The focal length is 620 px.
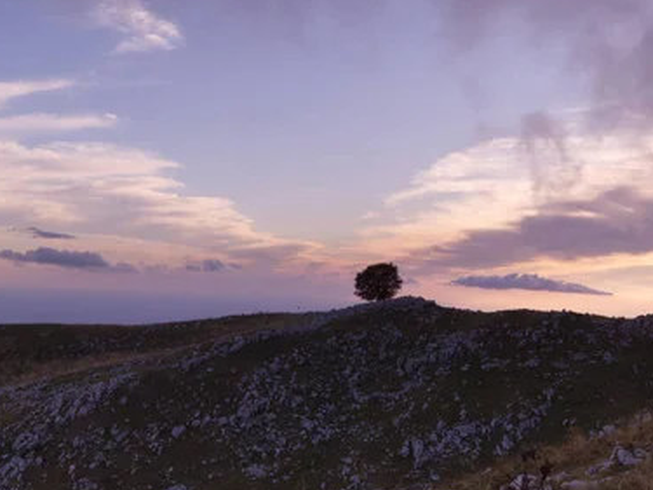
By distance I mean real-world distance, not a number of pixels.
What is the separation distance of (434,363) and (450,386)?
2.93m

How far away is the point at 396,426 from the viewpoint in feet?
98.8

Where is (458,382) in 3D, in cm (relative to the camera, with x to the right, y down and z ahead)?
(695, 718, 3256)

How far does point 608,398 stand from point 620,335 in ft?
25.5

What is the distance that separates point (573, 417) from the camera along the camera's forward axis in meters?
27.7

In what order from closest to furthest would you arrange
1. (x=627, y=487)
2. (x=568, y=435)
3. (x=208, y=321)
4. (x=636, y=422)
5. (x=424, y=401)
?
1. (x=627, y=487)
2. (x=636, y=422)
3. (x=568, y=435)
4. (x=424, y=401)
5. (x=208, y=321)

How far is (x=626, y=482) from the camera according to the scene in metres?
12.9

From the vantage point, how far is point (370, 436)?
29870mm

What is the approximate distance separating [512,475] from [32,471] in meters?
24.8

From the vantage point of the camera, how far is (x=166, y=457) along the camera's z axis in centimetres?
3088

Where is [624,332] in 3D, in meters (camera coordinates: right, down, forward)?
(17.58, 5.18, 35.90)

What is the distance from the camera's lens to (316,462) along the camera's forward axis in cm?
2873

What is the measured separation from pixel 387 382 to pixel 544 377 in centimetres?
841

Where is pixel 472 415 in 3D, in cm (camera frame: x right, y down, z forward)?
(689, 799, 2927)

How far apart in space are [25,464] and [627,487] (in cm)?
2894

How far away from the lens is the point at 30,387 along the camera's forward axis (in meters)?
44.8

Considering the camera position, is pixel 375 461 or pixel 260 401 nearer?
pixel 375 461

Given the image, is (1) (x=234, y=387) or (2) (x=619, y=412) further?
(1) (x=234, y=387)

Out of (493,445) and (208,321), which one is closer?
(493,445)

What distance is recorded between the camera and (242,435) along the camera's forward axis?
3184 centimetres

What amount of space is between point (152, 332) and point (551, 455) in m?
48.3

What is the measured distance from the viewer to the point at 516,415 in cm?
2850

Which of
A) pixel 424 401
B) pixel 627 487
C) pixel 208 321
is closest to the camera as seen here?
pixel 627 487
